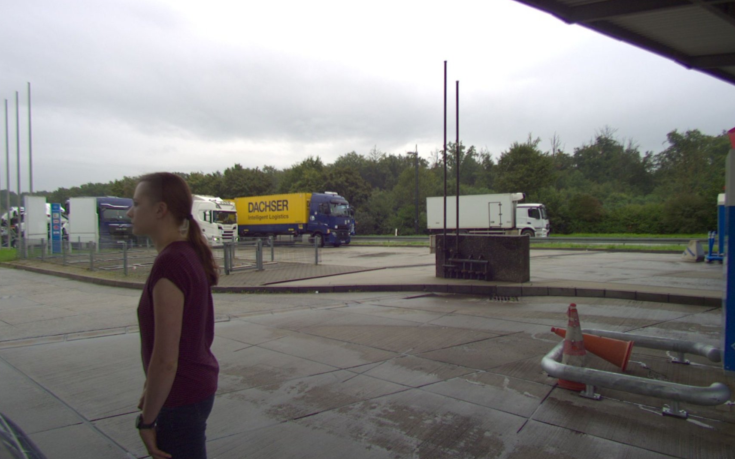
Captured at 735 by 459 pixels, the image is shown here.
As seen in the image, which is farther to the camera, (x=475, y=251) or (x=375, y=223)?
(x=375, y=223)

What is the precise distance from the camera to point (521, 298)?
8890 mm

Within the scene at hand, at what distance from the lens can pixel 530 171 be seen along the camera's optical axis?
43589 mm

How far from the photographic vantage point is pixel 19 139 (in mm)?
26078

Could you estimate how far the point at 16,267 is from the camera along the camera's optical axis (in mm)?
16795

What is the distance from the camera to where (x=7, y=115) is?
2734 centimetres

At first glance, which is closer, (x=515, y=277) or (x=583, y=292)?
(x=583, y=292)

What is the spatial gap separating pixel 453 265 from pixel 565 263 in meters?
7.87

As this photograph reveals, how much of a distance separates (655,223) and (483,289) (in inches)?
1453

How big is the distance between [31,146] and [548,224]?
119 feet

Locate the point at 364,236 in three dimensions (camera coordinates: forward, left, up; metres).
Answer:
(50.81, 0.32, -0.78)

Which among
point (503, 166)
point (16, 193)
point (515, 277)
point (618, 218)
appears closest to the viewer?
point (515, 277)

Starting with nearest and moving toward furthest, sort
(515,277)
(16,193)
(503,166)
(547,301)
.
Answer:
1. (547,301)
2. (515,277)
3. (16,193)
4. (503,166)

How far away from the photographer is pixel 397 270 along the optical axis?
517 inches

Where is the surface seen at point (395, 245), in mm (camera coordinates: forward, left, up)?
(31381, -2036, -1121)

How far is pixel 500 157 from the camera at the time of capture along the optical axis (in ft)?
150

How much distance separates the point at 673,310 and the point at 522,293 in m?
2.58

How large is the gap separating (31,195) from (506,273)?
1075 inches

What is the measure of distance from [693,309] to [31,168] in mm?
30880

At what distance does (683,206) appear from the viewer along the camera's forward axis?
36168mm

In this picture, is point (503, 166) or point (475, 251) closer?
point (475, 251)

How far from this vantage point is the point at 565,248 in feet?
80.4

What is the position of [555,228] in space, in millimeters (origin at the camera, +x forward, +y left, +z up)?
(42177, -18215, 147)
